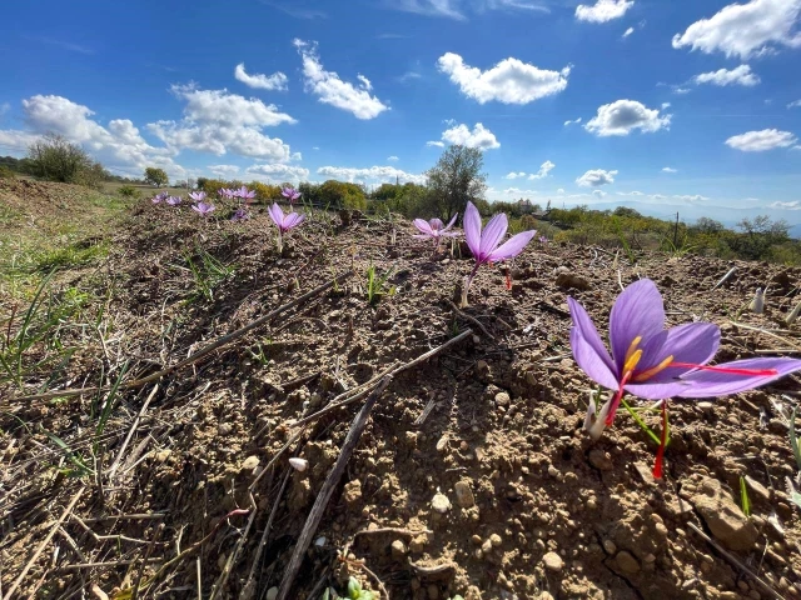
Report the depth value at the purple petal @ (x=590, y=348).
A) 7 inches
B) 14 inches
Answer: A
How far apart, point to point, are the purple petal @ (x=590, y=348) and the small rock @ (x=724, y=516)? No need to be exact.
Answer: 3 inches.
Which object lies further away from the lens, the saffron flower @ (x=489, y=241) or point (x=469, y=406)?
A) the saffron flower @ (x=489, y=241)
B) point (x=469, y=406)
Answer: A
